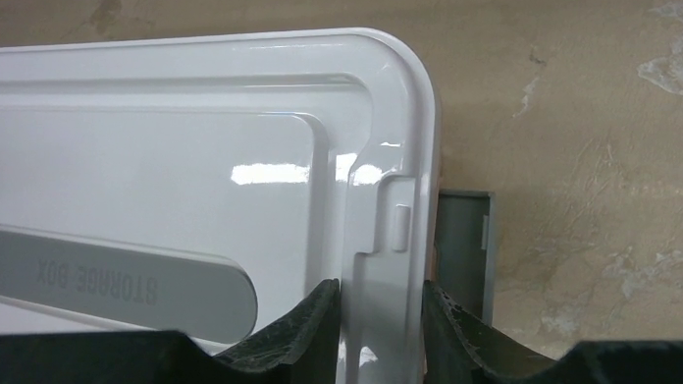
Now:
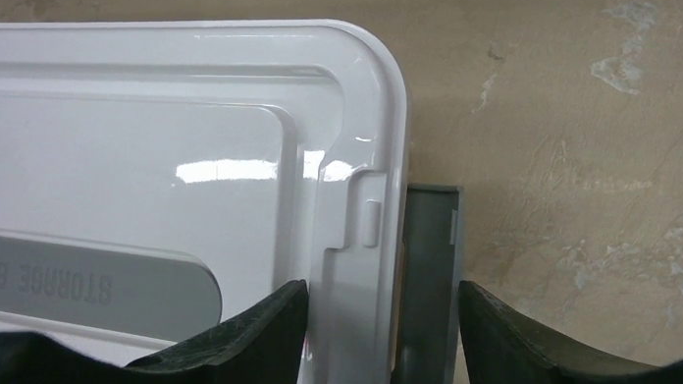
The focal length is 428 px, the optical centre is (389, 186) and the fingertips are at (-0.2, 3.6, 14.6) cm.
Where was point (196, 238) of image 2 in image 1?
[233, 242]
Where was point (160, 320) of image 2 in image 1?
[201, 321]
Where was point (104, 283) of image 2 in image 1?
[151, 284]
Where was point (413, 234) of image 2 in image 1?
[445, 239]
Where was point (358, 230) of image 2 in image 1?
[388, 234]
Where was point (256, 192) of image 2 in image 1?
[289, 196]
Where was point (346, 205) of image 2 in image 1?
[376, 209]
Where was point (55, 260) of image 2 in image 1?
[110, 263]
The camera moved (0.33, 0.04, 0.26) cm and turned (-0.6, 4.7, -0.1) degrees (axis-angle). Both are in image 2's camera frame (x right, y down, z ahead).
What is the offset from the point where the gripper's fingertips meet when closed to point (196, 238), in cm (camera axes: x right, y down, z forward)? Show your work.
Same point in image 1: (233, 242)
Lens distortion: small
With the camera's turn undone = (233, 242) rotated by (0.6, -4.7, 0.1) degrees = (192, 239)
Shift in x = 192 - 196 = -4 px, too small to triangulate
Depth by eye ~ 15.8 cm
Right of the camera = (x - centre x) * depth / focal length = (196 - 389) * 15.8 / 428 = -7.1 cm
Down from the camera = (y - centre y) * depth / focal length = (238 - 186) * 15.8 / 428 = 1.9 cm
From the fingertips = (right, down, depth) - fingertips = (-7.1, 1.9, 15.8) - (-0.2, 3.6, 14.6) = (-6.9, -1.7, 1.2) cm
Would closing now pinch that exact spot? no
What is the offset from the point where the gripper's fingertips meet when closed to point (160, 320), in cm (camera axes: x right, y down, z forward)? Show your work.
Same point in image 1: (201, 321)
Lens distortion: small
With the camera's turn undone = (201, 321) rotated by (0.6, -4.7, 0.1) degrees = (158, 321)
Shift in x = 158 - 160 = -2 px, too small to triangulate
Depth by eye ~ 16.0 cm
Right of the camera ~ -8.7 cm
Down from the camera ~ 5.1 cm
From the fingertips = (right, down, depth) - fingertips = (-8.7, 5.1, 16.0) - (-0.2, 3.6, 14.6) = (-8.5, 1.5, 1.4) cm
Would closing now pinch that exact spot? no
